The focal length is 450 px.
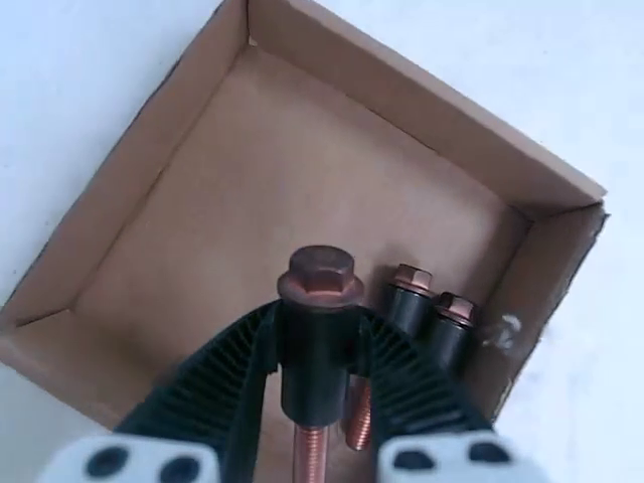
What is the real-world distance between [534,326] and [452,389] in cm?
8.4

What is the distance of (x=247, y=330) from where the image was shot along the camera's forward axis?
0.113 metres

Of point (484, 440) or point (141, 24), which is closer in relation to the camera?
point (484, 440)

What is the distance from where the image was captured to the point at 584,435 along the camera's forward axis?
0.208 metres

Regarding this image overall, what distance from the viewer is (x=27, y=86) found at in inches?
7.76

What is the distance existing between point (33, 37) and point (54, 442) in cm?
17.3

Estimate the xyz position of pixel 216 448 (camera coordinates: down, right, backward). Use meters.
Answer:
(0.036, -0.020, -0.079)

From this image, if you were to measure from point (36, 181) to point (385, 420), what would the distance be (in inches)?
7.22

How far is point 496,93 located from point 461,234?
0.072 meters

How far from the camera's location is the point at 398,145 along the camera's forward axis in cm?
20.7

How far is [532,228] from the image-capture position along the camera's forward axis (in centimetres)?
20.3

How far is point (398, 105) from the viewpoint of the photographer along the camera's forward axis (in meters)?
0.187

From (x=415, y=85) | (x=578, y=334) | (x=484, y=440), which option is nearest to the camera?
(x=484, y=440)

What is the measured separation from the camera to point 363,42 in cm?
16.7

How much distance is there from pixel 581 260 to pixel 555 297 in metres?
0.017

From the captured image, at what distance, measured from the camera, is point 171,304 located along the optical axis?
0.630ft

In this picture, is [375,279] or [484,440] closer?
[484,440]

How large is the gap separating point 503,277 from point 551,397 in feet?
0.200

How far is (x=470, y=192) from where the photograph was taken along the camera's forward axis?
21.0 centimetres

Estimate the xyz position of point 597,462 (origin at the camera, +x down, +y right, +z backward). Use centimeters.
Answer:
(10.1, 12.1, -20.7)

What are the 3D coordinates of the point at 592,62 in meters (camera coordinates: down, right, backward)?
(-0.089, 0.130, -0.227)

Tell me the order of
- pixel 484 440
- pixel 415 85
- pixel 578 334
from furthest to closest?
pixel 578 334
pixel 415 85
pixel 484 440
